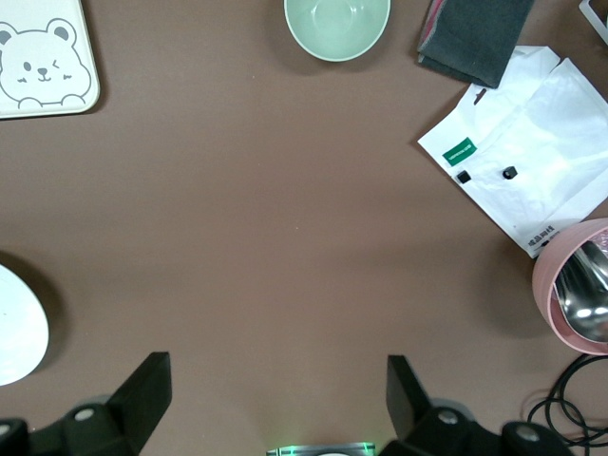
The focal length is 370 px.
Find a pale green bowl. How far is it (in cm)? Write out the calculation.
Location: (336, 30)
Opposite edges: (291, 30), (383, 30)
Span in the image = 383 - 291 = 92 px
Physical span ≈ 10.9 cm
Depth = focal length · physical span / span in the image = 370 · 10.9 / 92 = 43.8 cm
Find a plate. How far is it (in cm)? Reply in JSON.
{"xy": [24, 325], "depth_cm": 55.9}
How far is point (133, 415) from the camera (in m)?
0.117
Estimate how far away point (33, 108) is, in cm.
47.2
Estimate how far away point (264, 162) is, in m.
0.511
